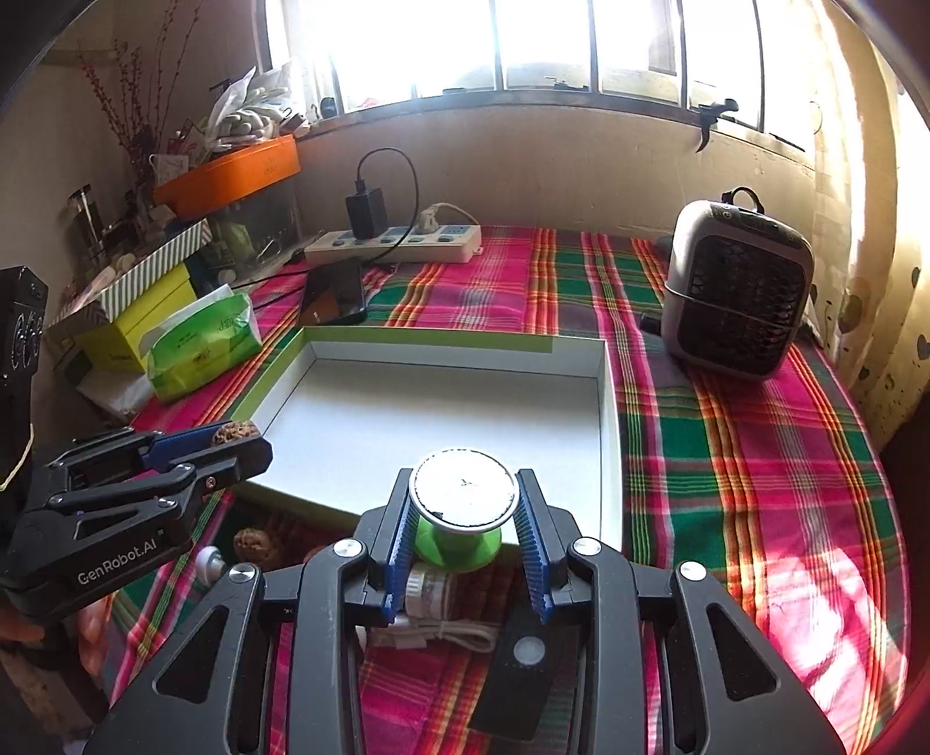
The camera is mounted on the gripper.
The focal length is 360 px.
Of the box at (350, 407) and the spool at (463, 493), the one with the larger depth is the box.
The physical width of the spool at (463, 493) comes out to 0.03 meters.
